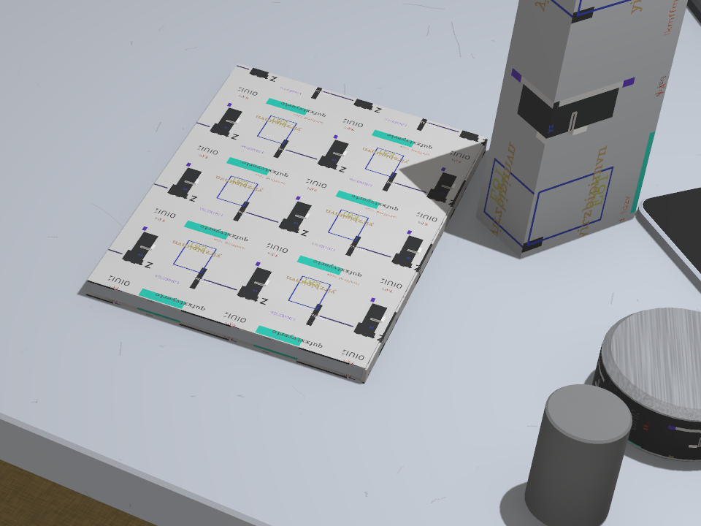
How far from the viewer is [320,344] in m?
1.293

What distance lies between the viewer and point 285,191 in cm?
138.9

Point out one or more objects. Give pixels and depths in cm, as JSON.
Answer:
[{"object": "cylinder", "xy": [577, 456], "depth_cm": 119.3}]

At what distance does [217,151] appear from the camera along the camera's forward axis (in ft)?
4.622

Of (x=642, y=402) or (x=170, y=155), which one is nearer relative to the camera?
(x=642, y=402)

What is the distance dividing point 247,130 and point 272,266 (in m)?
0.119

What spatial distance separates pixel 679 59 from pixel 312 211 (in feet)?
0.987

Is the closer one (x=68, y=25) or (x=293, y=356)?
(x=293, y=356)

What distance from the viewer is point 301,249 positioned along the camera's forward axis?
135.1 cm

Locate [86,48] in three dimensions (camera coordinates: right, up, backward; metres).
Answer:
(-0.152, 0.124, -1.488)

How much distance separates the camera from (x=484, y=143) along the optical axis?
144.9cm

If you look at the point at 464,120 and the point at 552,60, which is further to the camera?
the point at 464,120

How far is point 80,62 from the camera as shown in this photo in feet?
4.844

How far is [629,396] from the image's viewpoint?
126.0 centimetres

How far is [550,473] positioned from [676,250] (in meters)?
0.233

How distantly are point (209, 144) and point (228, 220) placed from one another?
2.68 inches

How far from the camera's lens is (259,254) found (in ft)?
4.406

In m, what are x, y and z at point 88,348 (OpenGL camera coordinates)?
(-0.130, -0.043, -1.283)
